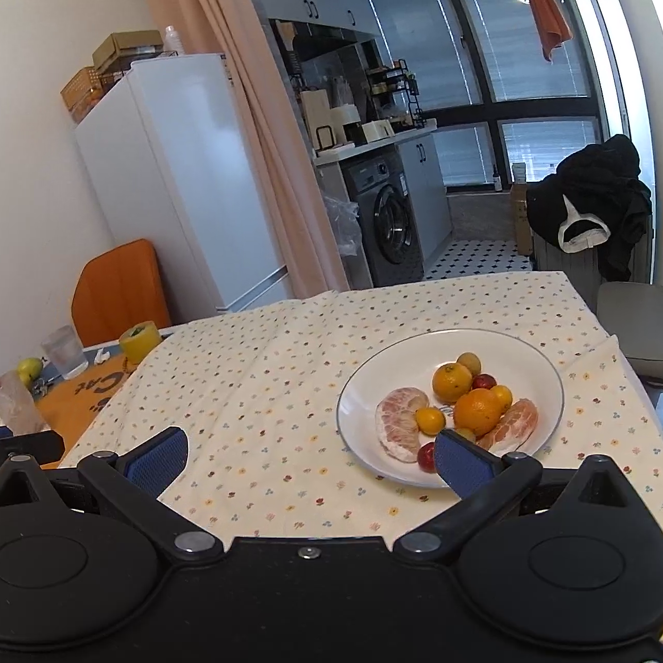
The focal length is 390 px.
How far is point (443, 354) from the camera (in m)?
0.393
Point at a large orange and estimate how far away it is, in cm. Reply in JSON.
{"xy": [476, 411], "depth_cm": 28.9}
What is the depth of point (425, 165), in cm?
229.0
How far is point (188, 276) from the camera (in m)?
1.201
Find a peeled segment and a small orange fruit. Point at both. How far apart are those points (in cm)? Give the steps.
Peeled segment: at (396, 425), depth: about 32.9 cm
Small orange fruit: at (453, 379), depth: about 34.0 cm
Gap in the image plane: about 6.9 cm
Depth gap = 34.0 - 32.9 = 1.1 cm
Distance = sqrt(gap in the image plane^2 + depth gap^2) = sqrt(6.9^2 + 1.1^2) = 7.0 cm
